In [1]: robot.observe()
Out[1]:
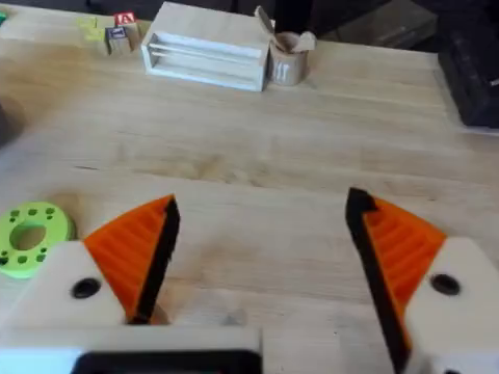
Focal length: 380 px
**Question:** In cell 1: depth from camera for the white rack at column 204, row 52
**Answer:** 58.8 cm

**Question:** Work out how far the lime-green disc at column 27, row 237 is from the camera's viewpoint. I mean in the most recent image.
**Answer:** 45.4 cm

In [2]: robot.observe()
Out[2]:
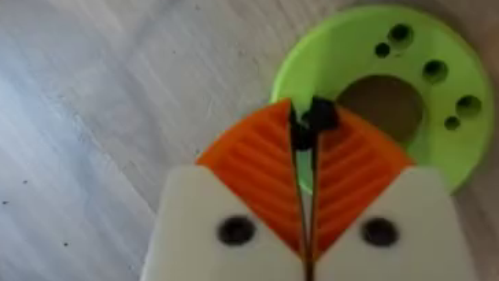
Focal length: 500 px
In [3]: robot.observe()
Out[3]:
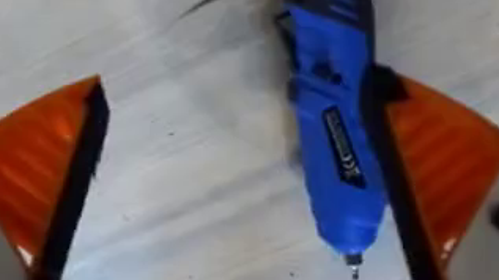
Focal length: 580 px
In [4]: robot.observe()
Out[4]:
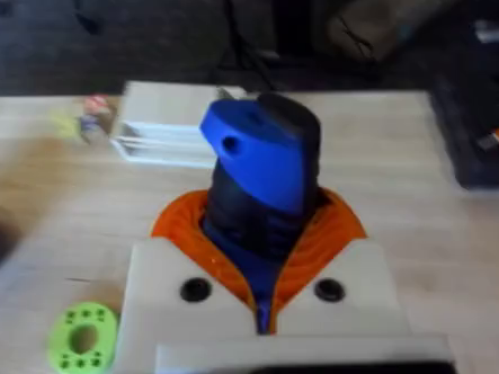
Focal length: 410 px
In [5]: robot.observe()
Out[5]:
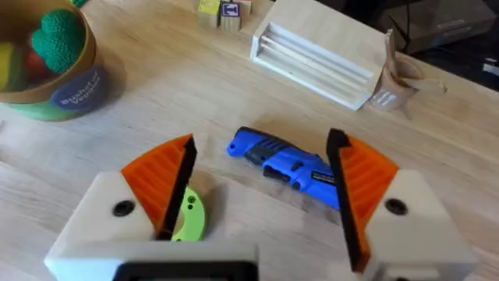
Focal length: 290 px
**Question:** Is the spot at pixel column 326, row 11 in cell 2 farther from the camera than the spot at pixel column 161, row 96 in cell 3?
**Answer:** no

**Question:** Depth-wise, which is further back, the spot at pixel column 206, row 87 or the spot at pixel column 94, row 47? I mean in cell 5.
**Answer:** the spot at pixel column 206, row 87

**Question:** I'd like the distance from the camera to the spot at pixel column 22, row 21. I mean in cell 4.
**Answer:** 239.2 cm

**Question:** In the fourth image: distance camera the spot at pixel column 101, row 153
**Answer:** 69.5 cm

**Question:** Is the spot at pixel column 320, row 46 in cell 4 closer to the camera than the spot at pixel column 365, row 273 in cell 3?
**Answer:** no

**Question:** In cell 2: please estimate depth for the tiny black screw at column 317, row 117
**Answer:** 16.8 cm

